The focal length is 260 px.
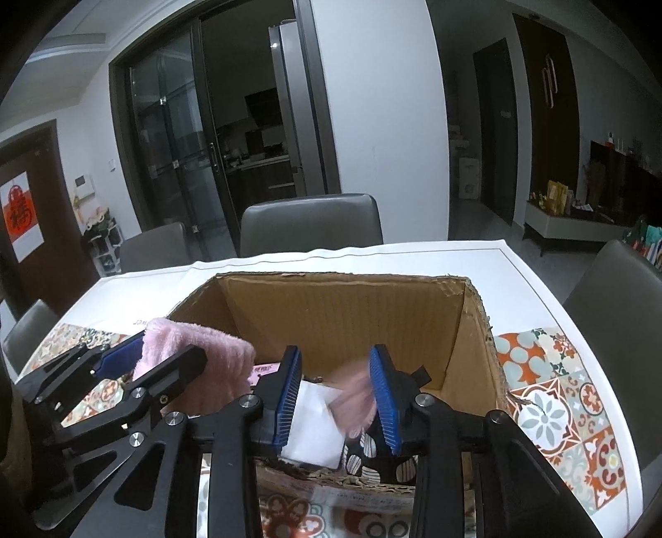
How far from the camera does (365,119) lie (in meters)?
1.051

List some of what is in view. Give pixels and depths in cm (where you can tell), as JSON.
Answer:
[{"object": "open cardboard box", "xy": [339, 315], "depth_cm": 21.4}, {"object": "patterned tile cloth", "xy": [554, 397]}, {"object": "white paper", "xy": [314, 422]}, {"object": "pink ribbed cloth", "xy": [355, 397]}]

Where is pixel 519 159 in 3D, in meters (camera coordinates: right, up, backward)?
(1.803, 1.223, -1.772)

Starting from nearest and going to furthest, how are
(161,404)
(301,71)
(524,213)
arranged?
(161,404) → (301,71) → (524,213)

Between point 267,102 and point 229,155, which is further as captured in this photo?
point 229,155

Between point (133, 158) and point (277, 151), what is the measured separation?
2.221m

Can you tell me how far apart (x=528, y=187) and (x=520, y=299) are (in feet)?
7.264

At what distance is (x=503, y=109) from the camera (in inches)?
69.81

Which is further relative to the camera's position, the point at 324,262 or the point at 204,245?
the point at 204,245

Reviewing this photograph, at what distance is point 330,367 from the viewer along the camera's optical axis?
0.258 meters

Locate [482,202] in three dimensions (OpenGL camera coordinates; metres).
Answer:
(1.974, 1.100, -2.882)

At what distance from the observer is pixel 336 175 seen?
4.079 feet

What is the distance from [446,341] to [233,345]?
0.552 ft

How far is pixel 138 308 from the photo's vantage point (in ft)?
1.633

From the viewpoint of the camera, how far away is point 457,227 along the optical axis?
7.607 feet

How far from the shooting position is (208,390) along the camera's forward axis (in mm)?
124

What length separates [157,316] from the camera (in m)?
0.455

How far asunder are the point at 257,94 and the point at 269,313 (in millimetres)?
3602
